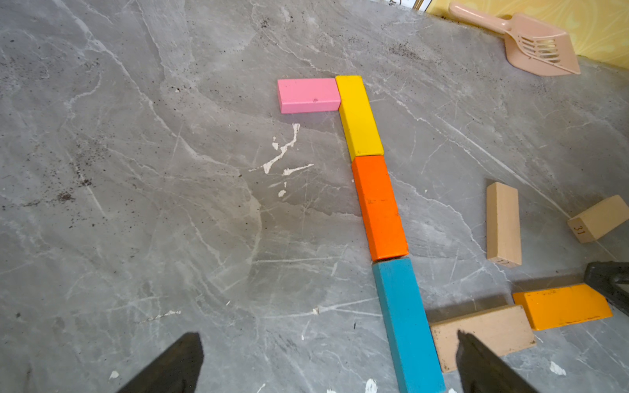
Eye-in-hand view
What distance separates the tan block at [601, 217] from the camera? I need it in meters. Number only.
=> 0.263
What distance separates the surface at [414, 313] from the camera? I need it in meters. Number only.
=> 0.197
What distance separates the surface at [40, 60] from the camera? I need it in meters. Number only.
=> 0.241
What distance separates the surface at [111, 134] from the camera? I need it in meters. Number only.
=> 0.226
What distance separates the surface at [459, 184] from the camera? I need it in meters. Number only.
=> 0.268
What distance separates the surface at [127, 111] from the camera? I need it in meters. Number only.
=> 0.237
